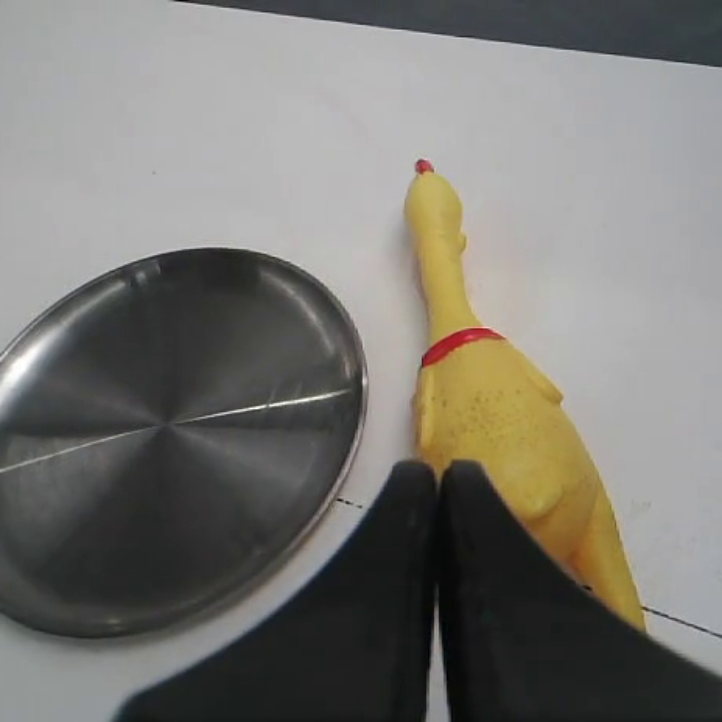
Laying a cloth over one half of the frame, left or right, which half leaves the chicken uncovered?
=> Left.
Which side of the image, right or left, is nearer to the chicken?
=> Right.
